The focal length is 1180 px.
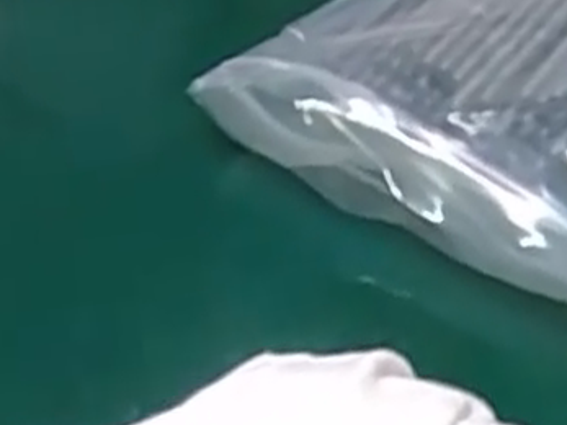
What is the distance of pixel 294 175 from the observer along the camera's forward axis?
33.8cm

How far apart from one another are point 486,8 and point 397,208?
0.254 ft

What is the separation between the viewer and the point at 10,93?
1.277 ft

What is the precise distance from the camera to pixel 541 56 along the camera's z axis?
34.3 cm

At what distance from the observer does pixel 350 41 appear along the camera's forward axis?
362 mm

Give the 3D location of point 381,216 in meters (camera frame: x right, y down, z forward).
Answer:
(0.027, 0.001, 0.325)

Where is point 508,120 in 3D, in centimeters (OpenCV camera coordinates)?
(6.4, -2.6, 33.1)

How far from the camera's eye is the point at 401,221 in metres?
0.32

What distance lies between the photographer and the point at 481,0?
0.36 metres

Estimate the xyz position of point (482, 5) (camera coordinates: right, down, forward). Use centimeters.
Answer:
(6.1, -6.4, 35.7)

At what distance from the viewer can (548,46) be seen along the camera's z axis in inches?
13.58

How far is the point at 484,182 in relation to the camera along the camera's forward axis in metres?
0.30

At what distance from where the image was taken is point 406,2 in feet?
1.22
